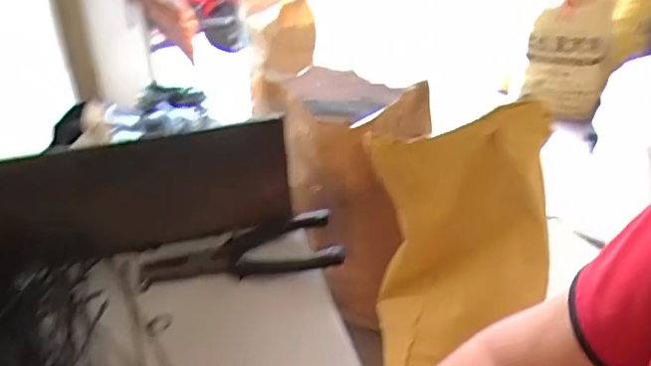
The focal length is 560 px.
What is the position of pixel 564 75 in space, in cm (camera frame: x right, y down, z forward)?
(110.1, -49.7, 256.9)

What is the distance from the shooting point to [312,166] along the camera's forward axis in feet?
3.660

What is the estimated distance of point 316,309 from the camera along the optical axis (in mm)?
475

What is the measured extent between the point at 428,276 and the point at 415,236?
133mm

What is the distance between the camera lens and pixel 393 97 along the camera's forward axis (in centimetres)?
123.7

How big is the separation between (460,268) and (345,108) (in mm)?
463

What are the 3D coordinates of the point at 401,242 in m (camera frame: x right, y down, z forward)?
(0.166, 0.129, 1.220)

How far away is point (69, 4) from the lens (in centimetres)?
255.4

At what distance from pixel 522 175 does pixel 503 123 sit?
0.171 meters

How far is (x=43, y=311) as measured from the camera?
1.490ft

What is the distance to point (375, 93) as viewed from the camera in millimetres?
1268

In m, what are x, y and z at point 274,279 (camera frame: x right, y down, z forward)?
(-0.045, 0.085, 0.488)

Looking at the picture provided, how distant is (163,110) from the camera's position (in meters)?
1.861

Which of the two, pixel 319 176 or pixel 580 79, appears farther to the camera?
pixel 580 79

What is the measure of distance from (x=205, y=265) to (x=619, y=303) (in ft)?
1.179

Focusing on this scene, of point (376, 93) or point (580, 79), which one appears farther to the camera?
point (580, 79)

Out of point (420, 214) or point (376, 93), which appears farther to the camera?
point (376, 93)

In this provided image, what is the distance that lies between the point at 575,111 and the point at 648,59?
32.60 inches

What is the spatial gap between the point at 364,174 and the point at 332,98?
308mm

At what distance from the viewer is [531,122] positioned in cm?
102.1

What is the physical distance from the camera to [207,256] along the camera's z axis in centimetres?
51.6

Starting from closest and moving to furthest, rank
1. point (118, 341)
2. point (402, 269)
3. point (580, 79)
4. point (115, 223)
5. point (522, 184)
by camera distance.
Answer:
1. point (118, 341)
2. point (115, 223)
3. point (522, 184)
4. point (402, 269)
5. point (580, 79)

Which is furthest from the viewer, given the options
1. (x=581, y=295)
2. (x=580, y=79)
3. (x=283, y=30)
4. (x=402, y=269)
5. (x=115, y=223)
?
(x=580, y=79)
